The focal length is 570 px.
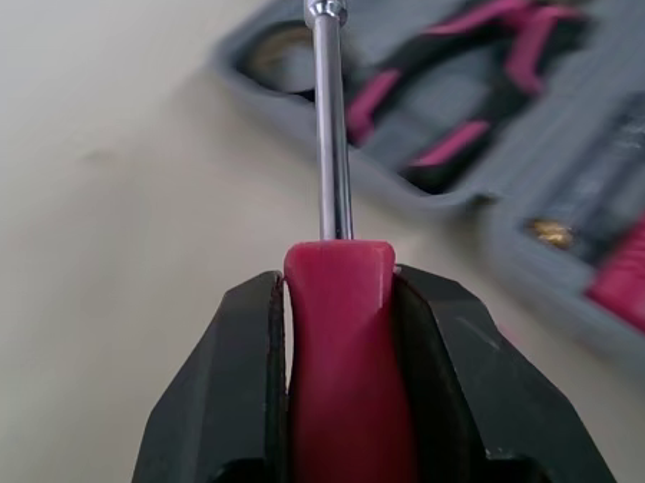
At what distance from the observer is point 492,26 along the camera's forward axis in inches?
8.75

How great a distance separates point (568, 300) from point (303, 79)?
12.0cm

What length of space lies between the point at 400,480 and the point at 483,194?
121 millimetres

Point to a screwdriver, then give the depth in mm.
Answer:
(326, 99), 109 mm

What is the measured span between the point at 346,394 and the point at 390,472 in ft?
0.037

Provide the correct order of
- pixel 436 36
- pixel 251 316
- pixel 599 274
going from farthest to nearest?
pixel 436 36, pixel 599 274, pixel 251 316

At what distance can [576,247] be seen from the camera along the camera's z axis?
17.0cm

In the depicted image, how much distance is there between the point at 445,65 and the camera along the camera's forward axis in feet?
0.707

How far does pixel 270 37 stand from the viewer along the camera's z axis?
0.733 feet

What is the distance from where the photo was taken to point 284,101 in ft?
0.681

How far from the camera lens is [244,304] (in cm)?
8.5

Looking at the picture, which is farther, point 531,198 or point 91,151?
point 91,151

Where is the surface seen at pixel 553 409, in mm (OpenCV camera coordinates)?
(26, 19, 65)

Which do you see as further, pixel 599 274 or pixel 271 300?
pixel 599 274

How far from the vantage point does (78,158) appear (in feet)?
0.721

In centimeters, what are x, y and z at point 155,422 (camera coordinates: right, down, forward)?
(-1.9, 2.1, 6.4)

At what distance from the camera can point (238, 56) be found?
217mm

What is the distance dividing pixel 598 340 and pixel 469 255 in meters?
0.044
